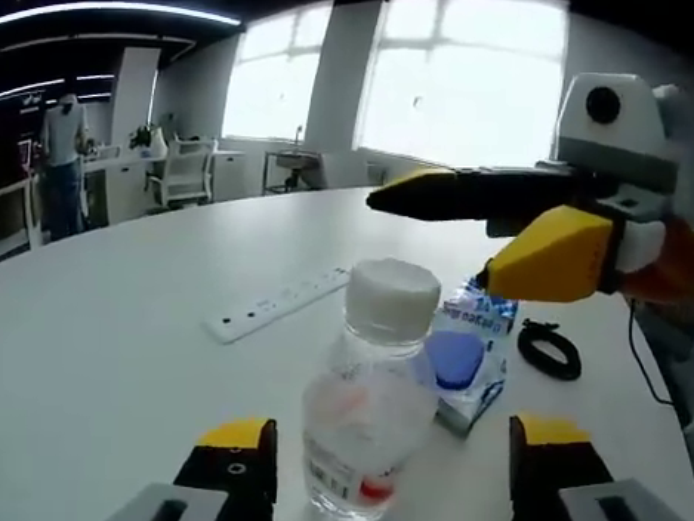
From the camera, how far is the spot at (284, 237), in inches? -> 26.5
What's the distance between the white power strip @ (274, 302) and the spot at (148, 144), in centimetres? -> 320.9
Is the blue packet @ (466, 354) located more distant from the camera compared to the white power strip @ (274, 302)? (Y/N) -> N.
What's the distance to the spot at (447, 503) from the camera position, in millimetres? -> 168
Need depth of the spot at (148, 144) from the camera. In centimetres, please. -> 259.1
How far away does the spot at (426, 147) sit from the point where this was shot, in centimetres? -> 253.1
